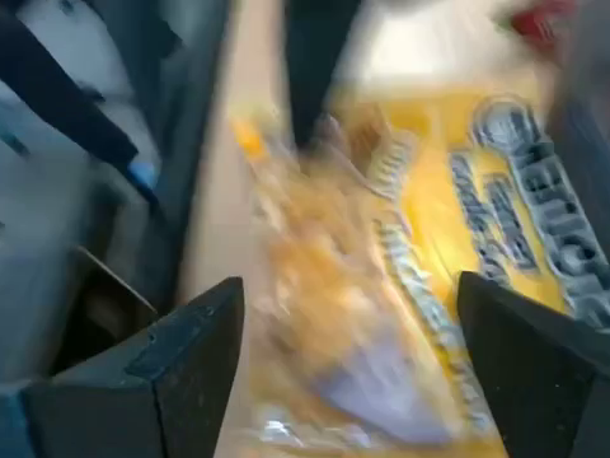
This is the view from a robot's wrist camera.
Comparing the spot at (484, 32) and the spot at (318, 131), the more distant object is the spot at (484, 32).
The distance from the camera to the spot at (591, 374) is 2.4 in.
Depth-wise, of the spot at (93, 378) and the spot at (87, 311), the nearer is the spot at (93, 378).
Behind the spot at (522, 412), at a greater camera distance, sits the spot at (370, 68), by 5.4 in.
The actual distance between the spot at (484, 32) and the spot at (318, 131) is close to 6.2 in.
